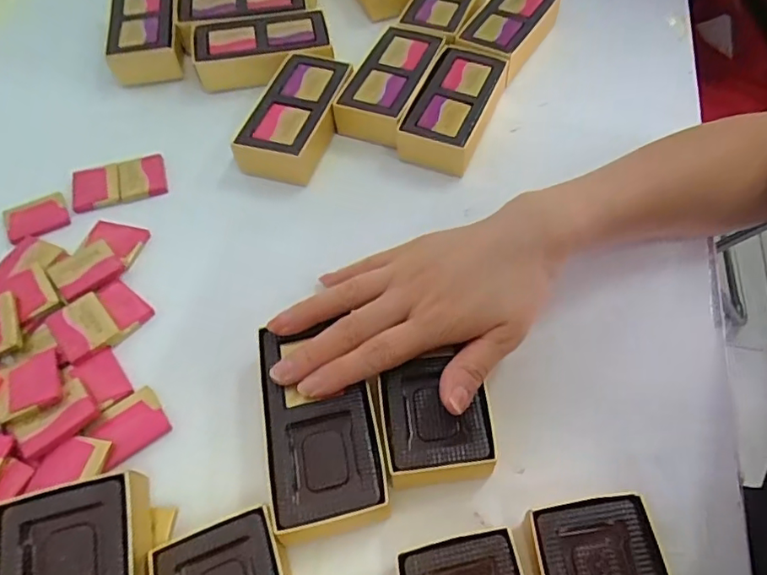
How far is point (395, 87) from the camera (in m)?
0.447
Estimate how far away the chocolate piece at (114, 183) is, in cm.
41.3
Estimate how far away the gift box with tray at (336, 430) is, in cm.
30.0
